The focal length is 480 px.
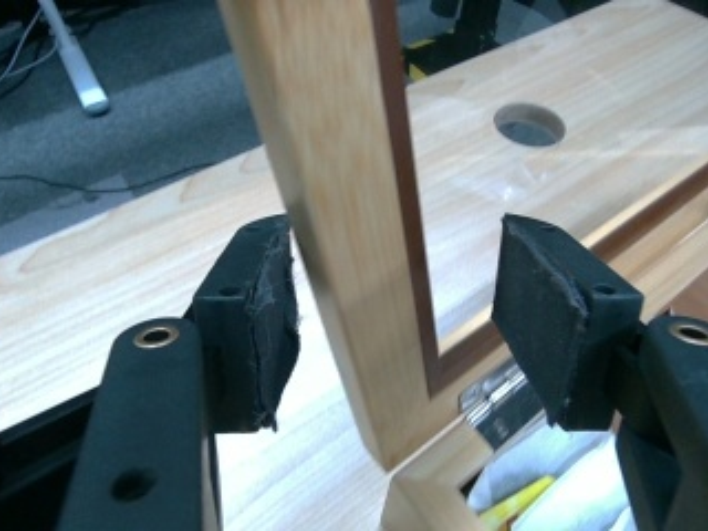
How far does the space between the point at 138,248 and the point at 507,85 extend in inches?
11.35

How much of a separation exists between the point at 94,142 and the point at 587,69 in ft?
4.342

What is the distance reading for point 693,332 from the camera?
2.80 inches

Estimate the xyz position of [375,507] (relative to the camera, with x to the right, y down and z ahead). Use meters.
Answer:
(0.008, 0.097, 0.191)

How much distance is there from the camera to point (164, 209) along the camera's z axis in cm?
28.8

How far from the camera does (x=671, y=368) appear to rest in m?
0.064

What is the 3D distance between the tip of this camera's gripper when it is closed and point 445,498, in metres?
0.062

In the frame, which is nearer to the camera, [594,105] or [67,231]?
[67,231]

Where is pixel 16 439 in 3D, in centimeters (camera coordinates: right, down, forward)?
(-4.6, 2.3, 6.5)

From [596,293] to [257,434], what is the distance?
17.0 centimetres

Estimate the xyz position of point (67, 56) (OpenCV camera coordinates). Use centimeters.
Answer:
(-89.5, -65.3, 150.8)

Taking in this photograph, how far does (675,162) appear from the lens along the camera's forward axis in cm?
31.2

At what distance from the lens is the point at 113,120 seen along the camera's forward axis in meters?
1.387

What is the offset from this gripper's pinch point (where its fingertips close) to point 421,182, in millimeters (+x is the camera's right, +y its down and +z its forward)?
(30, -54, 192)

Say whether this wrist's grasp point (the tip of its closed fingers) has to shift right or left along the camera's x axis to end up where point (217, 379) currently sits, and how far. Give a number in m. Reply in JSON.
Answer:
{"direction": "left", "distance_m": 0.035}

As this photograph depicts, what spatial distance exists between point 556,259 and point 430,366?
0.154 feet

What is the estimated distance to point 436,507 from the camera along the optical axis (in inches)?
4.89

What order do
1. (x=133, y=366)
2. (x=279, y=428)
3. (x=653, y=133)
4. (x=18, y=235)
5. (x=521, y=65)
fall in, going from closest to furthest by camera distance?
(x=133, y=366), (x=279, y=428), (x=653, y=133), (x=521, y=65), (x=18, y=235)

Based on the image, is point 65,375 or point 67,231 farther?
point 67,231

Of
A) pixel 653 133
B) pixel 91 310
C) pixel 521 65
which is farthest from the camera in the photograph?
pixel 521 65

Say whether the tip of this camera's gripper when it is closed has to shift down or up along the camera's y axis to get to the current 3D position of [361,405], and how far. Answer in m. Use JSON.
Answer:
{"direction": "down", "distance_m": 0.032}

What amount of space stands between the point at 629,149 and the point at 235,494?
0.318 meters

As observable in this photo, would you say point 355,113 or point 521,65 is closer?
point 355,113

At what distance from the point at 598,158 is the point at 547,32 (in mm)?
166

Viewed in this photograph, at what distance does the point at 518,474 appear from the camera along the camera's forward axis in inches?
5.96

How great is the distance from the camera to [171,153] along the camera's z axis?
1307 mm

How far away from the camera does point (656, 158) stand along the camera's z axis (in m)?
0.316
